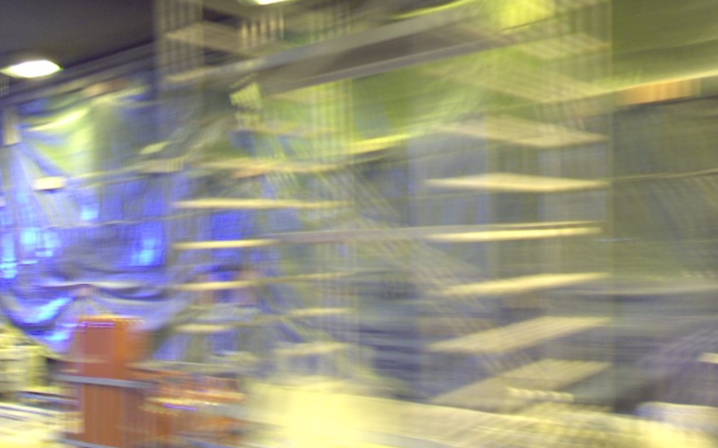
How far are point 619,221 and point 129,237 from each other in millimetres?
5993

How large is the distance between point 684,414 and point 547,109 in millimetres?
2617

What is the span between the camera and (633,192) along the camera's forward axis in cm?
647

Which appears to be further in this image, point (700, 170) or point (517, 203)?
point (517, 203)

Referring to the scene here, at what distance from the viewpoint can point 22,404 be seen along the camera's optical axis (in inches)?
375

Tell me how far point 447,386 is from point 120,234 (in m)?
4.93

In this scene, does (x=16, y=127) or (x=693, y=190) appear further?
(x=16, y=127)

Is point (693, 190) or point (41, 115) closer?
point (693, 190)

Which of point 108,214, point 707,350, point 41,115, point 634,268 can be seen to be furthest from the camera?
point 41,115

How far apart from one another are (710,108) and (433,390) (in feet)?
10.4

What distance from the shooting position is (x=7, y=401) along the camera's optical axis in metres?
9.44

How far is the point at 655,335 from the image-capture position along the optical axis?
20.4ft

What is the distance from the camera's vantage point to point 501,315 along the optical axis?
685 centimetres

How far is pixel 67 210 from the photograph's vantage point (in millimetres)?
10447

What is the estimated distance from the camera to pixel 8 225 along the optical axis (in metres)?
11.2

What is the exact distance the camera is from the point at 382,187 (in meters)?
7.75

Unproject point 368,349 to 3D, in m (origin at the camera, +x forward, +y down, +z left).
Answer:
(7.55, 1.20, -0.08)

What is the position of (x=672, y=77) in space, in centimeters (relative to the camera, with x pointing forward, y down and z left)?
(630, -107, -235)

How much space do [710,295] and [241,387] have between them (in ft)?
13.9

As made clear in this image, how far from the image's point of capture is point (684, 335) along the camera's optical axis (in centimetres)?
609

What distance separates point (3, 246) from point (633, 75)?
8.97 metres

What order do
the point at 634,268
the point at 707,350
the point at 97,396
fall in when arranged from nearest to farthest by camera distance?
the point at 707,350 < the point at 634,268 < the point at 97,396

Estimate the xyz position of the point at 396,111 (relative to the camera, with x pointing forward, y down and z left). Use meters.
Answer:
(7.73, -1.06, -0.33)
